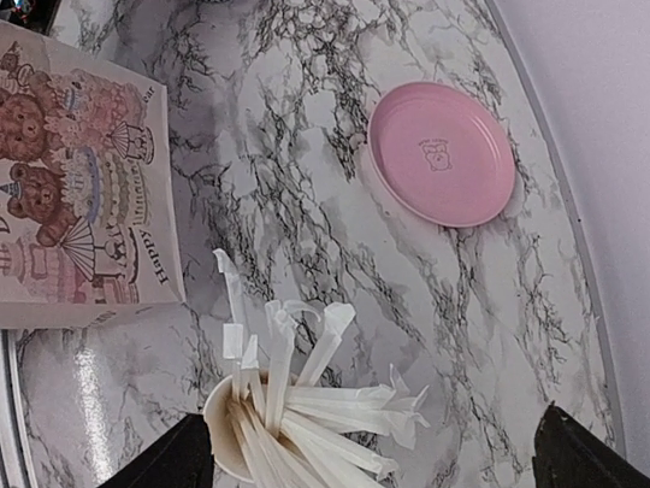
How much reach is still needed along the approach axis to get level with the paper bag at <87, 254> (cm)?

Estimated 14.6 centimeters.

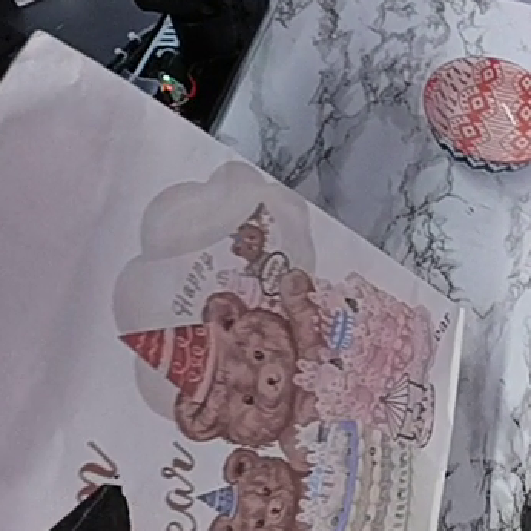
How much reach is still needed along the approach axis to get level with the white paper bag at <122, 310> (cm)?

Estimated 7.7 centimeters.

